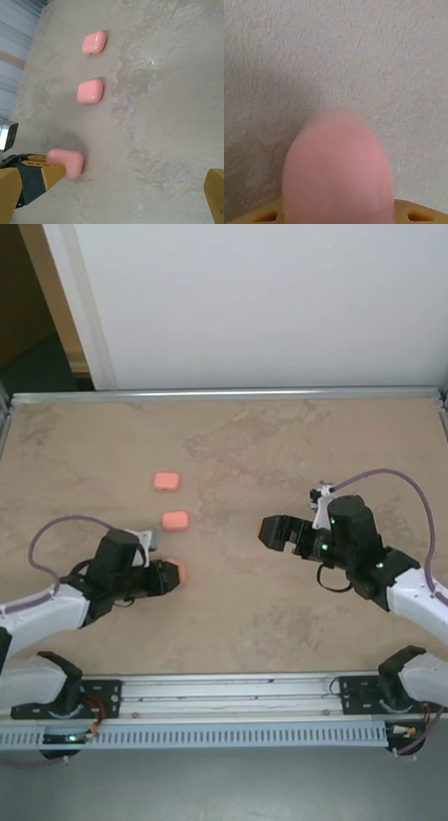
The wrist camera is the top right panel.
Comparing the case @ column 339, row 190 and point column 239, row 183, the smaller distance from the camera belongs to the case @ column 339, row 190.
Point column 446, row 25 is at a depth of 16.5 cm.
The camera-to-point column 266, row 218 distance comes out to 8.1 cm.
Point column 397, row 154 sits 14.5 cm from the camera.
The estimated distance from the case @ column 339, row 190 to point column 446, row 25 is 12.7 cm.
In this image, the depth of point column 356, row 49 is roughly 13.6 cm.
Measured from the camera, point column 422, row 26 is 15.6 cm away.
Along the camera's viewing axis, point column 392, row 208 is 6.9 cm out.
